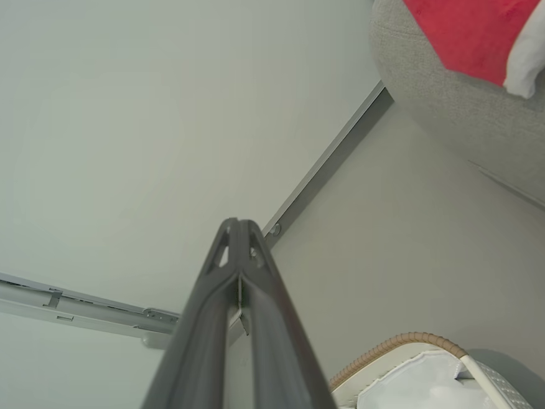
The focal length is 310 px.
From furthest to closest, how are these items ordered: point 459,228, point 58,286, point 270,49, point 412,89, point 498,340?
point 58,286
point 270,49
point 459,228
point 498,340
point 412,89

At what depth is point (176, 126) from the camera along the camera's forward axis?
0.598 meters

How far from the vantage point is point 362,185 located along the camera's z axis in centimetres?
70.6

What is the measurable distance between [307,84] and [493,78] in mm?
460

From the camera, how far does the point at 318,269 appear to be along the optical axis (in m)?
0.719

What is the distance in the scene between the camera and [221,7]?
0.509m

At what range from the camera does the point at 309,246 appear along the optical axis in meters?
0.767

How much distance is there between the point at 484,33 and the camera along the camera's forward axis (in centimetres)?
18.7

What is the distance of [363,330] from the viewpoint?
576 millimetres

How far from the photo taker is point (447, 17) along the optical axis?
0.213m

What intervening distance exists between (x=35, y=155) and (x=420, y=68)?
0.653m

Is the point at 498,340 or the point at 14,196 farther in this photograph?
the point at 14,196

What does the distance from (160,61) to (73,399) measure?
684 mm

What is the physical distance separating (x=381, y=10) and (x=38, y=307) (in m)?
0.848

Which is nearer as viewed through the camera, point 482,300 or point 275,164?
point 482,300

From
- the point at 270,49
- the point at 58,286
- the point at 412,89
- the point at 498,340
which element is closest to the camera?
the point at 412,89

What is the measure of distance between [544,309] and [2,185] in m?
0.908

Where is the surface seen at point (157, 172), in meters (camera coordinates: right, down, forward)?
(-0.250, -0.071, 0.642)

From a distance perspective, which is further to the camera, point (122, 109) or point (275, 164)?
point (275, 164)

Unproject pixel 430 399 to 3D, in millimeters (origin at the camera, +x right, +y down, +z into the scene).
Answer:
(192, 238, 393)

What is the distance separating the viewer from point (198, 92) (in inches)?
22.61

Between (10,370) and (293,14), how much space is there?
862 mm

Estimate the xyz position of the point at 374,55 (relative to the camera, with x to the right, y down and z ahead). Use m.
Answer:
(0.117, -0.171, 0.366)
